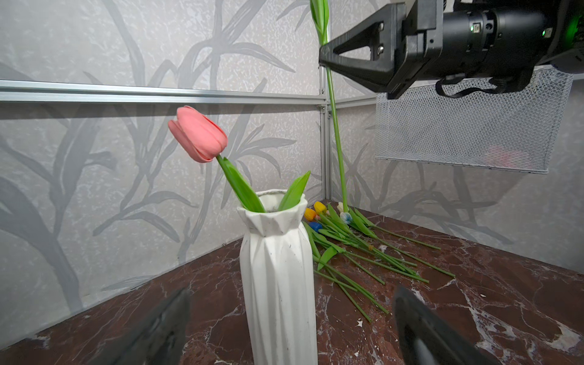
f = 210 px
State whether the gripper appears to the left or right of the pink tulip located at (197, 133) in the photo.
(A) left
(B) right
(B) right
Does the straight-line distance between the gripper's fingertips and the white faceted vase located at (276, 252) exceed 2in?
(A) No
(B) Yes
(B) Yes
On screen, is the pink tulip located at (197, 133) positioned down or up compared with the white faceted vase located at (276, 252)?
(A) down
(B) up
(B) up
